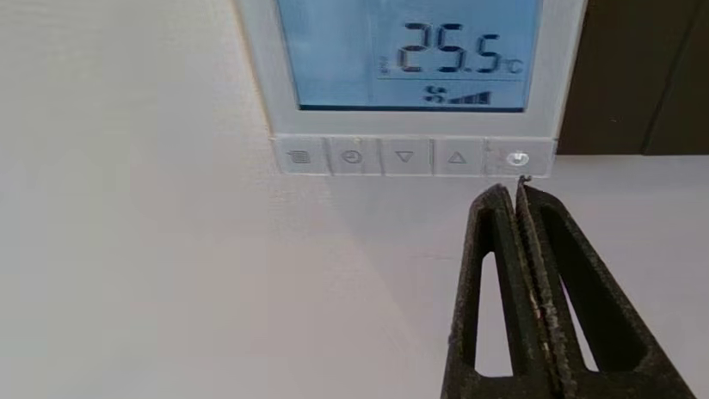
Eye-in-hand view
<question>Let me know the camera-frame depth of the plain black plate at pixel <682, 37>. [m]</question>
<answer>approximately 0.138 m</answer>
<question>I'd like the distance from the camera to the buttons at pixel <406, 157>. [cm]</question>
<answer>approximately 17.1 cm</answer>
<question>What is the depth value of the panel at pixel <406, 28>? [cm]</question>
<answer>approximately 14.2 cm</answer>
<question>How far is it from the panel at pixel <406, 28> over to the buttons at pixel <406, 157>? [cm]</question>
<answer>approximately 4.2 cm</answer>
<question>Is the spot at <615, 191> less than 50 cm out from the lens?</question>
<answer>yep</answer>
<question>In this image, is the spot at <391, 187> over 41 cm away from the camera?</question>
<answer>nope</answer>
